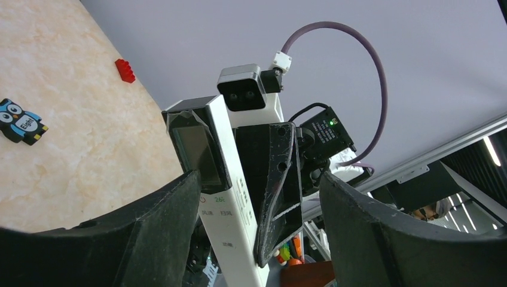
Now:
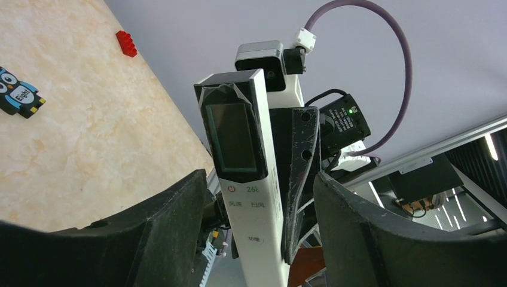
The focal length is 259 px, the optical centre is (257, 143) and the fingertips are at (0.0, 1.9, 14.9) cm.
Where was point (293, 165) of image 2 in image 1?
[270, 176]
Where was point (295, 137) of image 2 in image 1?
[272, 150]
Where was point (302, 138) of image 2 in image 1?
[278, 151]
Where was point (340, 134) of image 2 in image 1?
[323, 145]
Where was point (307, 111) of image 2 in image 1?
[283, 126]
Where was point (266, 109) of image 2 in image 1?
[229, 128]
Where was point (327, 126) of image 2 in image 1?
[308, 138]
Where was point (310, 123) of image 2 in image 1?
[285, 137]
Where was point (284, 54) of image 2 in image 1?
[261, 76]
